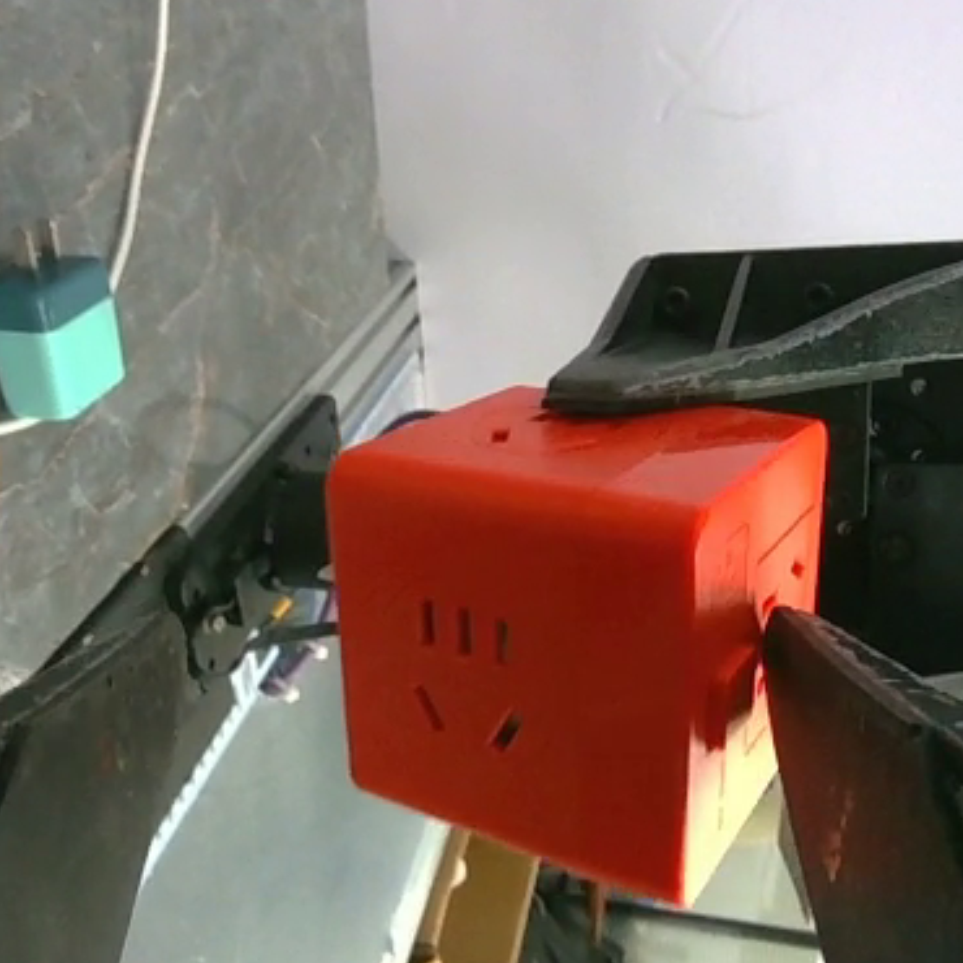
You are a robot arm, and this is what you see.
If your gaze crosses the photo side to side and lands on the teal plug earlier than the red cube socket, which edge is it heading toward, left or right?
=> right
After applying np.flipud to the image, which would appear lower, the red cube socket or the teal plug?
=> the teal plug
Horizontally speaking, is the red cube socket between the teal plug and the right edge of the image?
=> yes
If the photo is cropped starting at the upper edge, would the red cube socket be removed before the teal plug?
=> no
